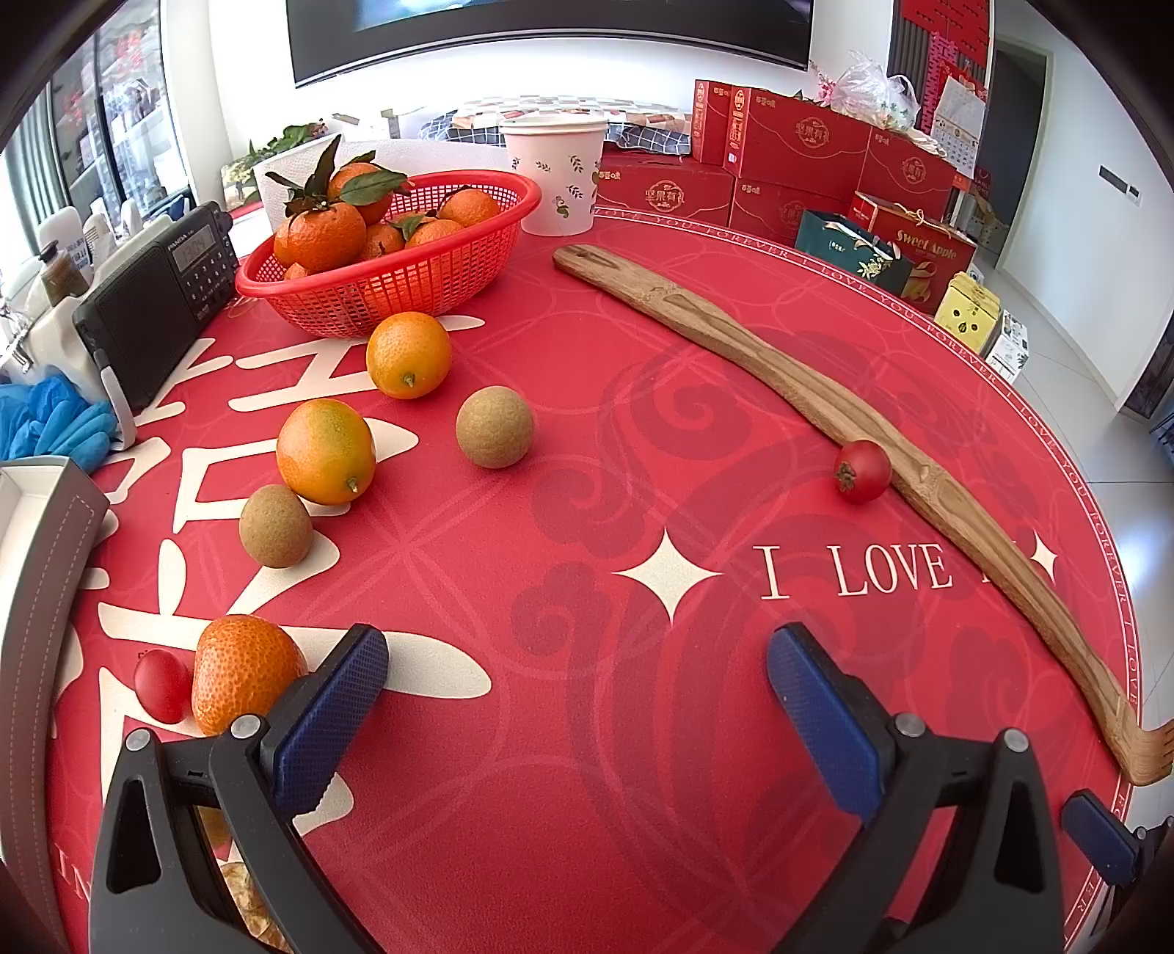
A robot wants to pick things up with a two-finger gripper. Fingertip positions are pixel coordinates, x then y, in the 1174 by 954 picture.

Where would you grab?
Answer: [[438, 459], [557, 436]]

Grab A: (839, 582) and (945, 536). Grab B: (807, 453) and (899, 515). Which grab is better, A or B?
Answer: B

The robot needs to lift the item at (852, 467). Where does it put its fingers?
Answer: [[808, 446], [900, 522]]

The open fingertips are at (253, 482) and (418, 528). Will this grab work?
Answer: Yes

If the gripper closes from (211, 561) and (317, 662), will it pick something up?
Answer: No

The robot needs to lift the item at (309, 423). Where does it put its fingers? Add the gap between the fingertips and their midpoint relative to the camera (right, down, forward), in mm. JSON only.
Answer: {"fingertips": [[263, 472], [409, 530]], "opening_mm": 72, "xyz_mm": [-81, -1, 130]}

